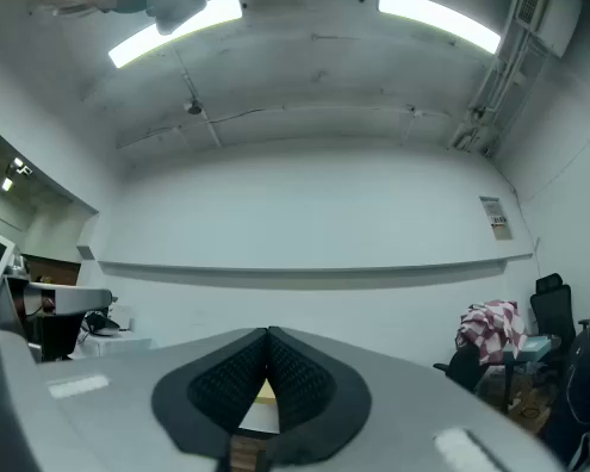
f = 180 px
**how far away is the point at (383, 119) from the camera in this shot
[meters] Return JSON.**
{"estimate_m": 1.77}

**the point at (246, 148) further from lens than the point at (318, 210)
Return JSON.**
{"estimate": true}

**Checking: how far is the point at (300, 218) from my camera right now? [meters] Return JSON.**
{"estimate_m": 1.57}

